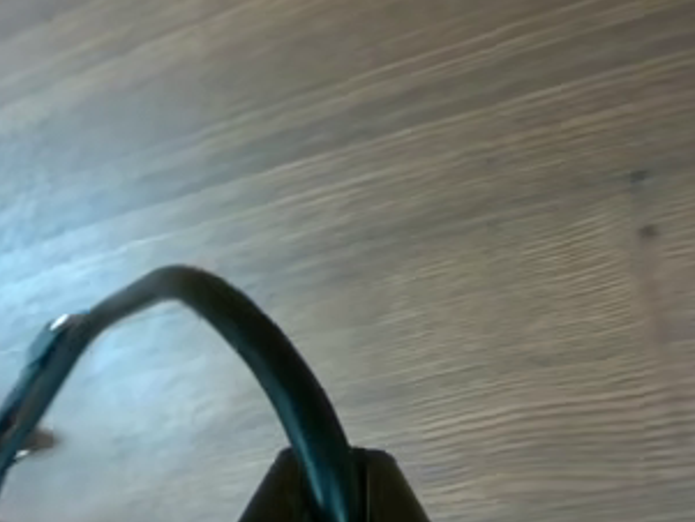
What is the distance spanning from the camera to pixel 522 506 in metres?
0.286

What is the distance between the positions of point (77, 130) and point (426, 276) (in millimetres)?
162

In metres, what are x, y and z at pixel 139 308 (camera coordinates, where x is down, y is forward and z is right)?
(0.019, 0.313, -0.087)

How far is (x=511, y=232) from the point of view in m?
0.279

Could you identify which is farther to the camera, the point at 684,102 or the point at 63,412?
the point at 63,412

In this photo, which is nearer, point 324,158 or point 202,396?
point 324,158

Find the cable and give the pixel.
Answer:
(234, 329)

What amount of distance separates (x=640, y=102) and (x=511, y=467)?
0.142 m

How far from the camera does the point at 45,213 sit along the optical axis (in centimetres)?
32.6

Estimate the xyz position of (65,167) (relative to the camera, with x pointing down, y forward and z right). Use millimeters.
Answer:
(-41, 322, -122)

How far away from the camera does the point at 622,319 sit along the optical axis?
0.272m

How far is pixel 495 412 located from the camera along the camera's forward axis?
0.937 ft

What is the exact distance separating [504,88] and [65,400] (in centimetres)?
22.7

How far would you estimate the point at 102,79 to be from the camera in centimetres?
31.4

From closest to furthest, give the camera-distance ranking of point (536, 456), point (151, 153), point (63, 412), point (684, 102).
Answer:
point (684, 102)
point (536, 456)
point (151, 153)
point (63, 412)

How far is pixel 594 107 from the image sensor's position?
26.8 centimetres

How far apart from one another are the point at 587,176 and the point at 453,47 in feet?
0.226

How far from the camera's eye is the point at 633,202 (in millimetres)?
267
